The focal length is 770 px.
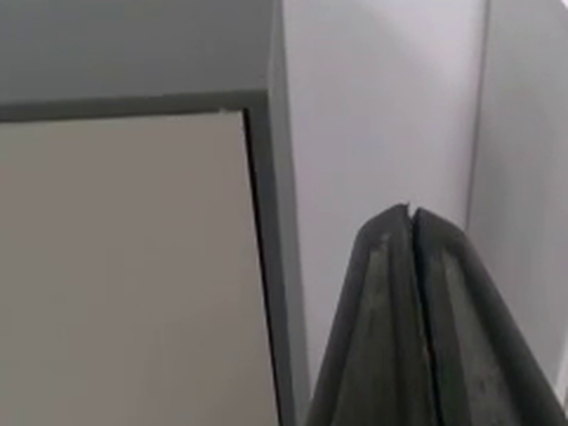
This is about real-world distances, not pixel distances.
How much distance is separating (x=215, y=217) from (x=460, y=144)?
1.134 feet

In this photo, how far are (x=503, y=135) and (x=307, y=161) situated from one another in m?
0.183

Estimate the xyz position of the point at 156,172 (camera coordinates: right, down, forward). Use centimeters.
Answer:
(-5.7, -1.7, 35.7)

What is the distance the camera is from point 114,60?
37.4cm

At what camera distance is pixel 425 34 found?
1.970ft

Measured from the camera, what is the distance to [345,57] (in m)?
0.615

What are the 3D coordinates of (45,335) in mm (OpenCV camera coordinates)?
(-125, 65, 421)

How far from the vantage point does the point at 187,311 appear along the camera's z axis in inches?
16.02

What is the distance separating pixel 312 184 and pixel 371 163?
55 millimetres

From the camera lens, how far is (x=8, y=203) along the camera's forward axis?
371 mm

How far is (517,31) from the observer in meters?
0.505

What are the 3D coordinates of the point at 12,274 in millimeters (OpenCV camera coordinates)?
(-133, 31, 396)

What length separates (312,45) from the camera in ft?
2.001

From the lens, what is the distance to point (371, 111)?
64.2 cm

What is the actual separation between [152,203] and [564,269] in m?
0.227

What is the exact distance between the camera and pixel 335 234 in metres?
0.717
